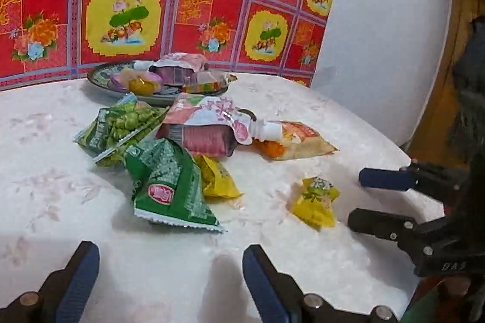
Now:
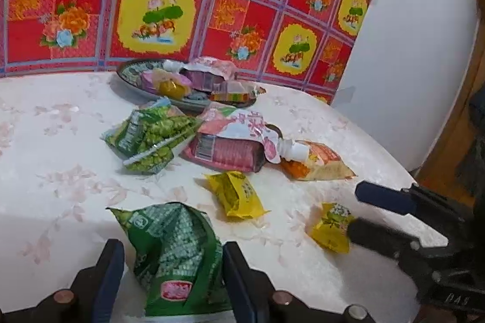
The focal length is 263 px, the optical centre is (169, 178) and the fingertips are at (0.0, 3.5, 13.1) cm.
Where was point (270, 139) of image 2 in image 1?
[241, 122]
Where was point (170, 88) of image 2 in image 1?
[139, 85]
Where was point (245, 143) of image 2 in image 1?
[214, 128]
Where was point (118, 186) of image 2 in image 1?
[91, 183]
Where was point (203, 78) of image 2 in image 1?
[173, 73]
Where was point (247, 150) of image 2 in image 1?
[217, 135]
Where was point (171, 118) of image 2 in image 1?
[135, 111]
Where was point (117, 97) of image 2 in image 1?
[90, 101]
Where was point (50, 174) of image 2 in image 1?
[26, 179]
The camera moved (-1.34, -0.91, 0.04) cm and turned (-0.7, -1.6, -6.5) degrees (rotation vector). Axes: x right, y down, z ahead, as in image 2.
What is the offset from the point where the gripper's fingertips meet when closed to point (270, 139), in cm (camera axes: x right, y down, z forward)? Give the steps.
Match in image 1: (241, 122)
Lens distortion: too large to triangulate
Depth by eye ≈ 20.0 cm
Right of the camera ≈ 8.2 cm
Down from the camera ≈ -3.2 cm
Offset = (right, down, depth) - fingertips = (8.2, -3.2, 20.0) - (0.0, 3.5, 13.1) = (8.2, -6.7, 6.9) cm
Would closing now pinch that exact spot? no
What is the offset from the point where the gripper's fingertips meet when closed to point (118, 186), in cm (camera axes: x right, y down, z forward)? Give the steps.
Match in image 1: (91, 183)
Lens distortion: too large to triangulate
Depth by eye ≈ 16.7 cm
Right of the camera = (x - centre x) * depth / focal length = (118 - 169) * 16.7 / 263 = -3.2 cm
Down from the camera = (y - centre y) * depth / focal length = (186 - 178) * 16.7 / 263 = 0.5 cm
Offset = (right, down, depth) - fingertips = (-3.2, 0.5, 16.7) - (0.0, 3.5, 13.1) = (-3.2, -3.0, 3.6) cm
Would closing now pinch that exact spot? no
